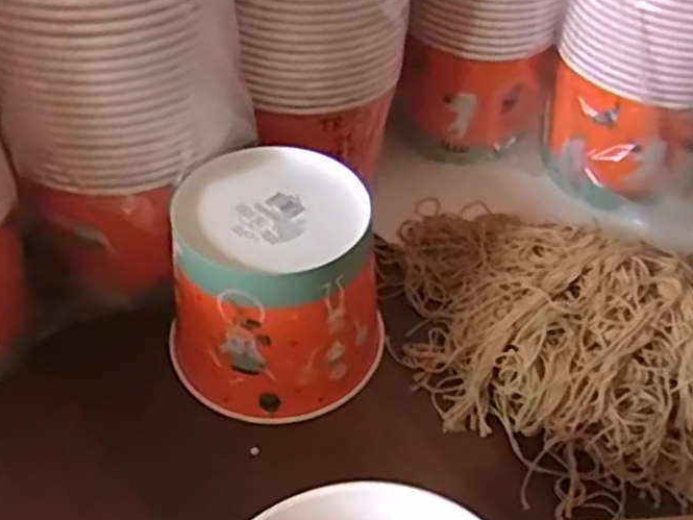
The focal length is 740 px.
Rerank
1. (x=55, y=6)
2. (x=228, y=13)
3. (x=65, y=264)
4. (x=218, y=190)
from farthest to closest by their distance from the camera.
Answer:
(x=65, y=264) > (x=218, y=190) > (x=228, y=13) > (x=55, y=6)

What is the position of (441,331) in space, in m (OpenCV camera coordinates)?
(0.077, 0.058, 0.595)

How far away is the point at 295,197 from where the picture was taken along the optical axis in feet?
1.695

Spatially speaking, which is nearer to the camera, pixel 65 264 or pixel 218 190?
pixel 218 190

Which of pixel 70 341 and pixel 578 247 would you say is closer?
pixel 70 341

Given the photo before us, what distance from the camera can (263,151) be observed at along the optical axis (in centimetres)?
53.9

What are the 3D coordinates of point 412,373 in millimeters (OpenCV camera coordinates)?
(51, 87, 564)

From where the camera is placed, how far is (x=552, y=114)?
710mm

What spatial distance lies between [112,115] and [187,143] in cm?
4.9

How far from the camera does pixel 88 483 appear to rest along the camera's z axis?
481mm

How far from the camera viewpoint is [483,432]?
52.7 centimetres

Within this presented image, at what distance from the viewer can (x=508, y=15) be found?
0.625m

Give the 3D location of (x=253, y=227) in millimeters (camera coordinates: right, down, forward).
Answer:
(-60, -21, 494)

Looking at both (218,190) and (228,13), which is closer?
(228,13)

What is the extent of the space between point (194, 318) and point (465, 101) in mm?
347

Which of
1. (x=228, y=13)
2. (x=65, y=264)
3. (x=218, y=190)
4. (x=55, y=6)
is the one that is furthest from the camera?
(x=65, y=264)

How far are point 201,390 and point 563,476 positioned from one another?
265mm

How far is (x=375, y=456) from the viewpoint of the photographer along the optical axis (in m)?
0.526

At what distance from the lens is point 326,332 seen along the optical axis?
49.5 cm

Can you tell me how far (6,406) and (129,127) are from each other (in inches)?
7.88

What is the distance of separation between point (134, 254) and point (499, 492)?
11.76 inches

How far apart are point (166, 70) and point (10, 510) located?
285 mm

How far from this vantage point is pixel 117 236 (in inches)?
20.06
